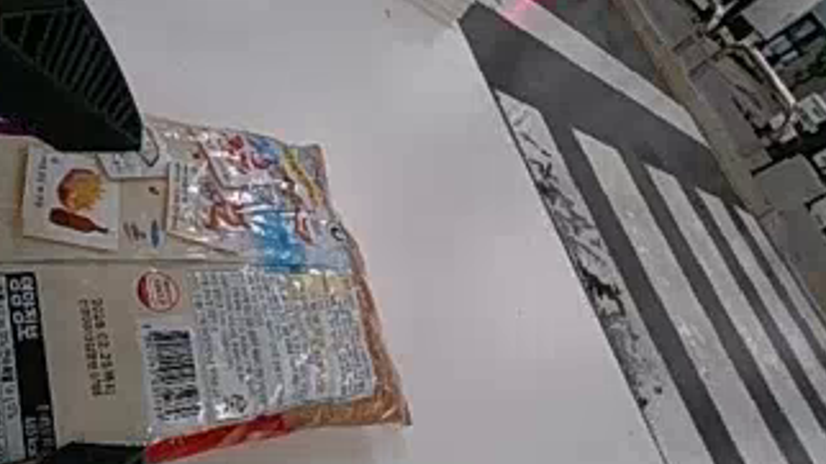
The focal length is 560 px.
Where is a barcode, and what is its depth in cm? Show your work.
Pixel: (170, 344)
Opposite edges: (166, 331), (177, 418)
Size in pixels = √((177 - 166)² + (418 - 331)²) = 88 px
True size ≈ 3.1 cm
Distance from the camera = focal length · true size / size in pixels = 560 · 3.1 / 88 = 19.7 cm
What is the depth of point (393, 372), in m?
0.283
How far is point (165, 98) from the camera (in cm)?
32.1
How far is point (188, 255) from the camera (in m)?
0.220
